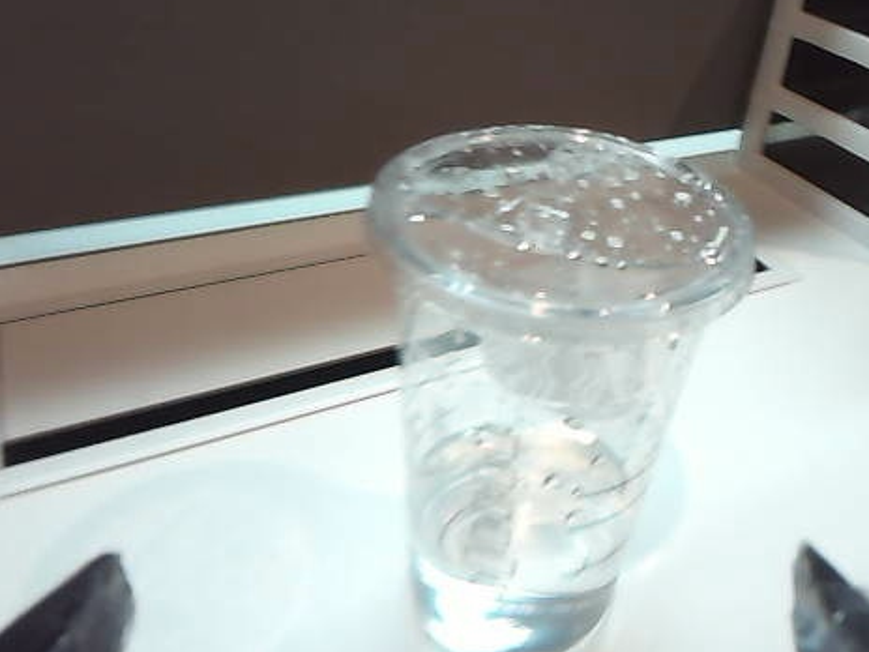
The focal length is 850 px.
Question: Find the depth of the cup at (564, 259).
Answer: ~0.195 m

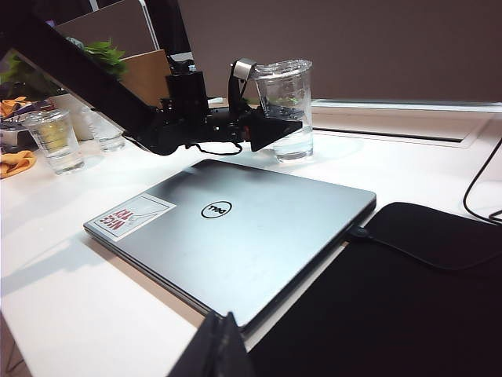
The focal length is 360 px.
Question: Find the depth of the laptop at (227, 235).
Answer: ~0.400 m

